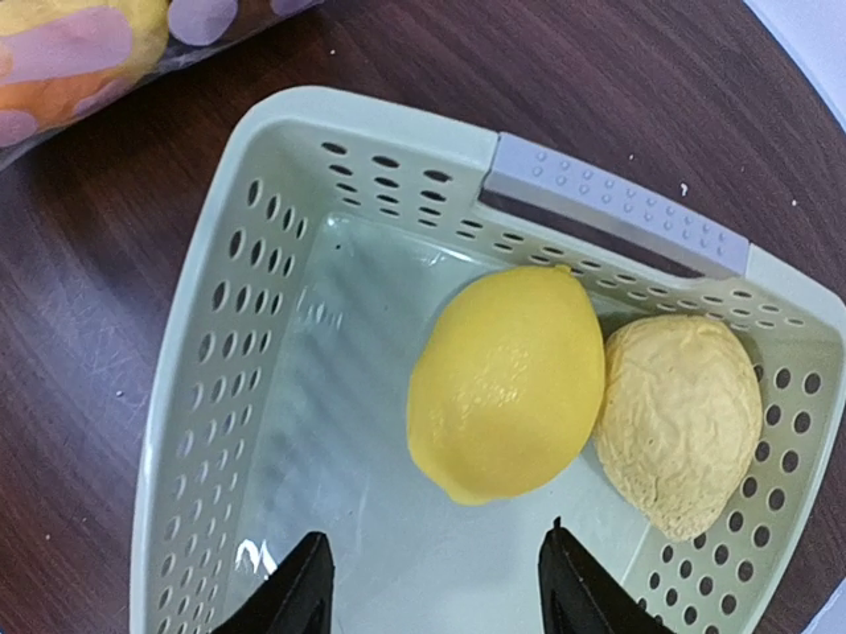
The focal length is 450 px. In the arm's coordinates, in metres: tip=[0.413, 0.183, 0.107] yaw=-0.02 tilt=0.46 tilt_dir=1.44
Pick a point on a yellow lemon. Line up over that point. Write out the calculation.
Yellow lemon: at (509, 383)
Going straight down, the gripper lands at: (427, 485)
Gap right in the image ≈ 0.024 m
Gap up in the image ≈ 0.035 m
Image right, in the arm's axes = (cos(yaw), sin(yaw)) = (cos(-0.02), sin(-0.02)) = (1.000, -0.020)
Image up, in the arm's axes = (-sin(yaw), cos(yaw)) = (0.020, 1.000)
Move = gap right · image right + gap up · image up = 0.024 · (1.000, -0.020) + 0.035 · (0.020, 1.000) = (0.025, 0.035) m
Target = tip + move = (0.413, 0.183) + (0.025, 0.035) = (0.438, 0.218) m
Length of the move = √(0.025² + 0.035²) = 0.043 m
Lined up before moving (within 0.02 m)? 0.043 ≥ 0.02, so no
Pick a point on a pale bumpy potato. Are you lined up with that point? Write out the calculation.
Pale bumpy potato: at (681, 423)
Going straight down, the gripper lands at: (427, 485)
Gap right in the image ≈ 0.078 m
Gap up in the image ≈ 0.021 m
Image right, in the arm's axes = (cos(yaw), sin(yaw)) = (cos(-0.02), sin(-0.02)) = (1.000, -0.020)
Image up, in the arm's axes = (-sin(yaw), cos(yaw)) = (0.020, 1.000)
Move = gap right · image right + gap up · image up = 0.078 · (1.000, -0.020) + 0.021 · (0.020, 1.000) = (0.078, 0.019) m
Target = tip + move = (0.413, 0.183) + (0.078, 0.019) = (0.491, 0.202) m
Length of the move = √(0.078² + 0.019²) = 0.080 m
Lined up (within 0.02 m)? 0.080 ≥ 0.02, so no
